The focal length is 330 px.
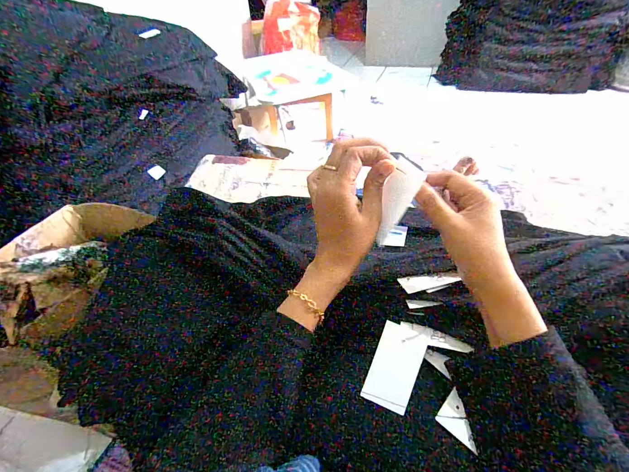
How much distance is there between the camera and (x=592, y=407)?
27.8 cm

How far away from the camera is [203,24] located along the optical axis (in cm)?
159.6

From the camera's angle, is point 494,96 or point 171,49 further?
point 494,96

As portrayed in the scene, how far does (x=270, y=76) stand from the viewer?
4.238 ft

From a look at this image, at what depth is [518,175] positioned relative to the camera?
115.3cm

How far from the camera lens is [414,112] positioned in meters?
1.60

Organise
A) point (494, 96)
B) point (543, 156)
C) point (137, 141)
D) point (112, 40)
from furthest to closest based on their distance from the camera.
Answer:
1. point (494, 96)
2. point (543, 156)
3. point (137, 141)
4. point (112, 40)

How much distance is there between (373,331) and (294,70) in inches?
49.24

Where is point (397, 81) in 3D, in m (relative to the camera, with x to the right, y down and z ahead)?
(0.491, -0.907, 1.969)

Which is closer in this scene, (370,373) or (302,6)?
(370,373)

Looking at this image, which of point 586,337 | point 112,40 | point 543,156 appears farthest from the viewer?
point 543,156

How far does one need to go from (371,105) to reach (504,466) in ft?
5.34

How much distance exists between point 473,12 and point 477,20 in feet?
0.14

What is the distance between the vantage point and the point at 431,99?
1.74 metres

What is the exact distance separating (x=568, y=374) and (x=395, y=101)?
1.64 meters

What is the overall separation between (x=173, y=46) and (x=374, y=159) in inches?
31.81

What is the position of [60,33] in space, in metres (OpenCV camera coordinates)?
(-0.470, -0.375, 0.620)

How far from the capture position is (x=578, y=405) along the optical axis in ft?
0.93

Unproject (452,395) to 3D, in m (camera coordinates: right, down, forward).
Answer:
(0.134, 0.155, 0.325)

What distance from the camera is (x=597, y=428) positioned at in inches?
10.65

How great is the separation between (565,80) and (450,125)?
0.65 metres

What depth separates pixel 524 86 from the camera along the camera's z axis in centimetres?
172.6
